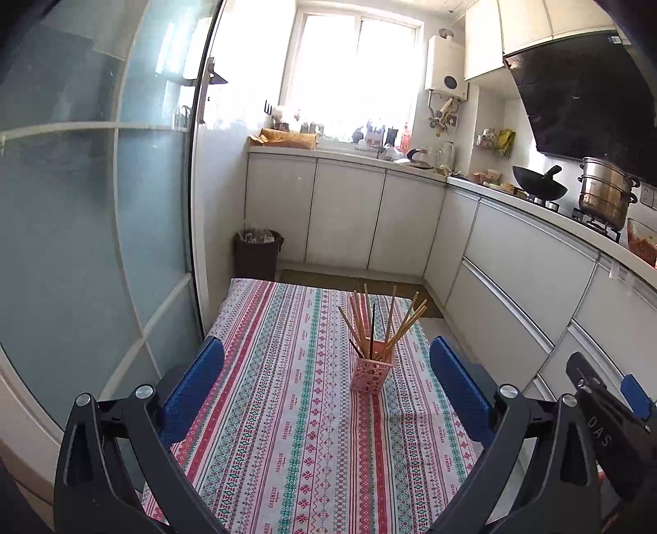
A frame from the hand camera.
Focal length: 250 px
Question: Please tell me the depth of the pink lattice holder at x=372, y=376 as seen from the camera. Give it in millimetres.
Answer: Roughly 487 mm.

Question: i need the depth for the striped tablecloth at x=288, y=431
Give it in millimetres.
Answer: Estimated at 394 mm.

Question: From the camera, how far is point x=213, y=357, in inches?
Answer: That's 3.8 in.

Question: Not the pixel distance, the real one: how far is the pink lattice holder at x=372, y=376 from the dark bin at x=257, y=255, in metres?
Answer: ~0.975 m

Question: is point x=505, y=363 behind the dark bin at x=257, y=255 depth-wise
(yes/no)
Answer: no

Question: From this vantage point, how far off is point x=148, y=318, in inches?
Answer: Looks like 15.6 in.

